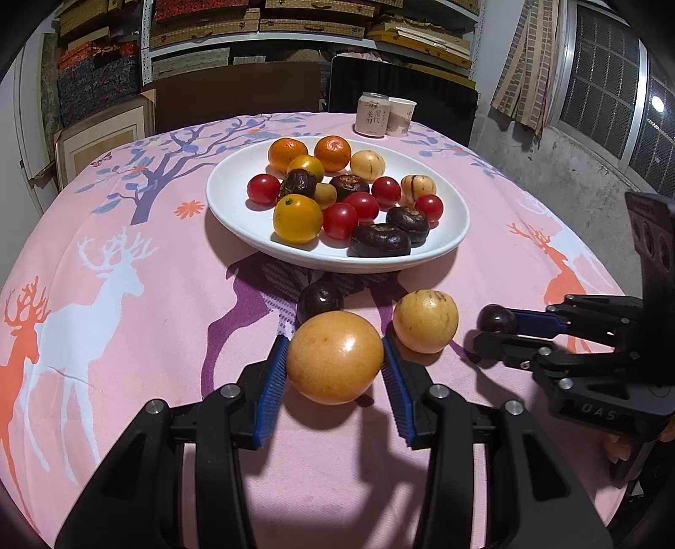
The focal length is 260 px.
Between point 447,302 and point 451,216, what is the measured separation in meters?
0.132

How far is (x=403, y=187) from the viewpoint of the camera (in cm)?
25.4

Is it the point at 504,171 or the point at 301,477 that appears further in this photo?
the point at 504,171

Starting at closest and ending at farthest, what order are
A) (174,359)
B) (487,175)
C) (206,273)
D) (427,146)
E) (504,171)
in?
(174,359) < (206,273) < (487,175) < (427,146) < (504,171)

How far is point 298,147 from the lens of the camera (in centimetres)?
26.1

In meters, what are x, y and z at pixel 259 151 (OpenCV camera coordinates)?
(-0.091, -0.153, 0.280)

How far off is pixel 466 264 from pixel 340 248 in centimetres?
12.2

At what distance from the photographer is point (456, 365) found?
0.498 ft

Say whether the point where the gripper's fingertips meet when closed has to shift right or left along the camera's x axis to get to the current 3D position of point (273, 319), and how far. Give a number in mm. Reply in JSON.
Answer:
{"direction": "left", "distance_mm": 39}

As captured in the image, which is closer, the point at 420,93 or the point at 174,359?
the point at 174,359

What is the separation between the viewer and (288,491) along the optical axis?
0.092m

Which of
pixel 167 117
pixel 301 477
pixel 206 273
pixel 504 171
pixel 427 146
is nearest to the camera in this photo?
pixel 301 477

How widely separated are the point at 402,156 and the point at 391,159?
1.7cm

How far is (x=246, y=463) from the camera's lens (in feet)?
0.326

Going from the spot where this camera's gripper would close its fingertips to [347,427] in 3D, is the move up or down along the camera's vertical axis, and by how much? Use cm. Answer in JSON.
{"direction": "down", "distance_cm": 4.4}

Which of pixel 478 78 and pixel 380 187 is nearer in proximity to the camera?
pixel 380 187

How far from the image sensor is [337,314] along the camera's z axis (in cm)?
11.7

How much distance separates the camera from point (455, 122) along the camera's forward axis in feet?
4.300

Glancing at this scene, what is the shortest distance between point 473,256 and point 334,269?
0.504 ft

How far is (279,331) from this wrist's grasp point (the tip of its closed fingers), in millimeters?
43

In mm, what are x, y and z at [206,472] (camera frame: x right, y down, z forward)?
(-30, 46, 43)

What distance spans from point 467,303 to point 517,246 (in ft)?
0.461

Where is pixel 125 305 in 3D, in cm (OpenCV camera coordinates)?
(-15.7, 2.1, 14.8)

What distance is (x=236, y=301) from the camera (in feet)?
0.548

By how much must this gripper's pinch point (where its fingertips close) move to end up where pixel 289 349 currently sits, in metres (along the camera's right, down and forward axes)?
(-0.019, -0.003, -0.021)

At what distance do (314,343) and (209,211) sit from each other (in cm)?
19.4

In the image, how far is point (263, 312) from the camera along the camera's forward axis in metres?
0.165
